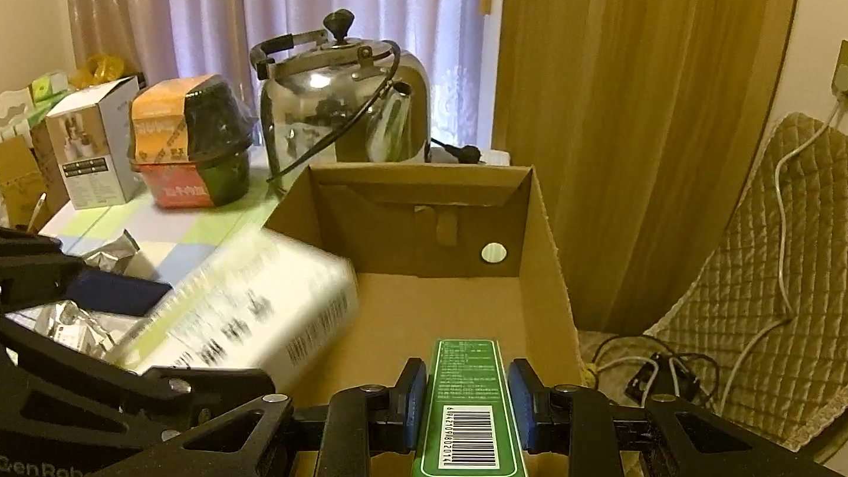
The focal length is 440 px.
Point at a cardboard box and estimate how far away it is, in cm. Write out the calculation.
Location: (414, 231)
Edges: (412, 165), (428, 362)
Span in the image = sqrt((428 - 412)**2 + (362 - 165)**2) = 198 px
Actual span ~ 17.6 cm
Depth = focal length * actual span / span in the image = 440 * 17.6 / 198 = 39.1 cm
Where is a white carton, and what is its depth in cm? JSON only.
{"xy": [267, 301], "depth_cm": 16.2}
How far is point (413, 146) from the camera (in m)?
0.513
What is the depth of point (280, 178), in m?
0.510
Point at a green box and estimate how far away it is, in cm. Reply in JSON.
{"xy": [470, 447], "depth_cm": 9.8}
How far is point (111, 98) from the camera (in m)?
0.481
